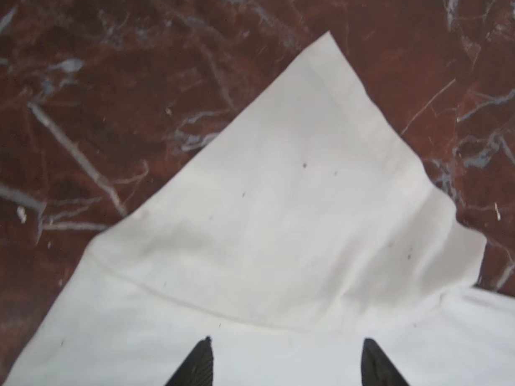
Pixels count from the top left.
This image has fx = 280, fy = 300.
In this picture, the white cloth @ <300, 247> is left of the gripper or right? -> Right
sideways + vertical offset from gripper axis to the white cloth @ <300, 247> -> 1.2 cm to the right / 2.8 cm down
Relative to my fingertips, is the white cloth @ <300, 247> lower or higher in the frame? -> Higher
